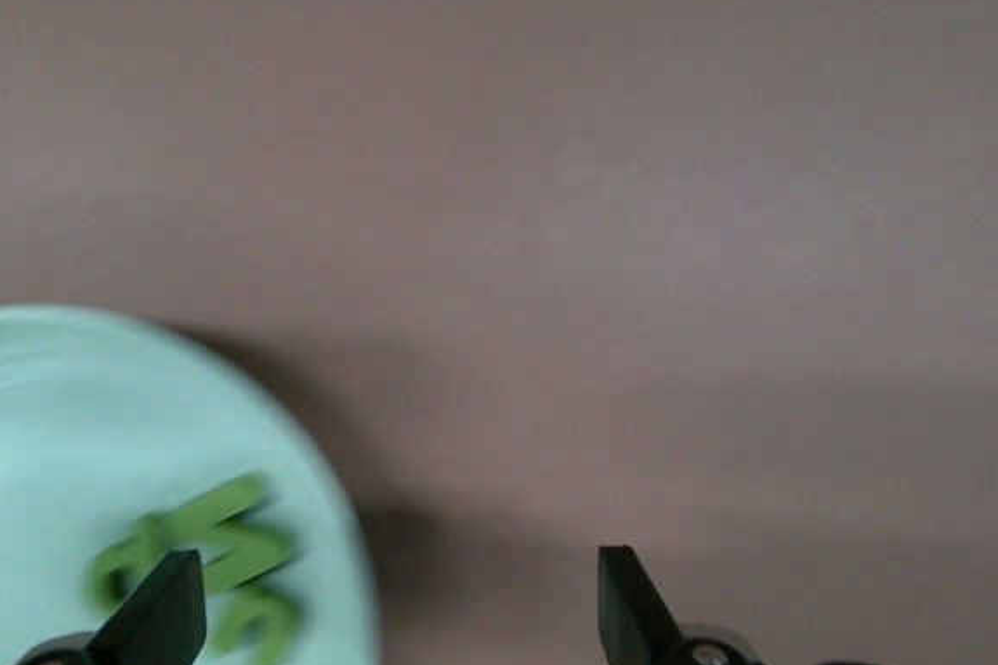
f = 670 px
Q1. Test item: indicate whether the green plate near (47, 424) is located left or right of the gripper.
A1. left

Q2. Looking down the gripper's axis, how far ahead of the tips is the green plate near (47, 424)? I need it in centimetres. A rough figure will do.
A2. 5cm

